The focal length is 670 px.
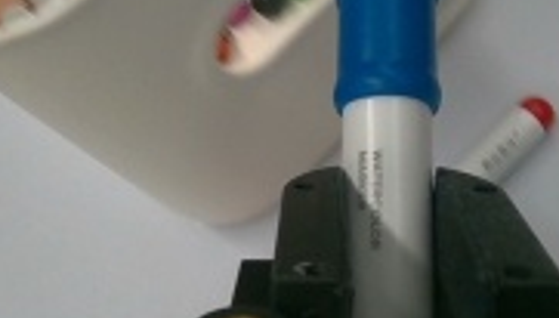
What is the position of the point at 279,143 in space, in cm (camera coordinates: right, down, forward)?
(0.0, -0.5, 22.6)

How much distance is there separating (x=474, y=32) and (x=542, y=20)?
27 millimetres

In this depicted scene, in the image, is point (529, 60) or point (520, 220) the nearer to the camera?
point (520, 220)

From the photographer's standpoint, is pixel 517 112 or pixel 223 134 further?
pixel 517 112

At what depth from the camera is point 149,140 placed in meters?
0.186

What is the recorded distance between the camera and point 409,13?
106 mm

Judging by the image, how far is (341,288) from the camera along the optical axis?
75 mm

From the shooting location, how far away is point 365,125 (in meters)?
0.101

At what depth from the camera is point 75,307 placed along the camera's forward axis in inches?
10.72

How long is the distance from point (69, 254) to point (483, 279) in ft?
0.778

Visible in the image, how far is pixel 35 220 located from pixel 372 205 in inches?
9.14

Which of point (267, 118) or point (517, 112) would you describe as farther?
point (517, 112)

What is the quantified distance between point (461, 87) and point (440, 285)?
0.593 feet

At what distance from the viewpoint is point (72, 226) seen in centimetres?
28.8

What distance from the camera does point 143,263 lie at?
0.271 metres

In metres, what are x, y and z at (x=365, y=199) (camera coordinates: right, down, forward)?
(0.013, 0.006, 0.096)

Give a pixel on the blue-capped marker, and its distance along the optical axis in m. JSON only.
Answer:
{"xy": [384, 186], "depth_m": 0.096}

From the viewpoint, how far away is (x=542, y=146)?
241mm
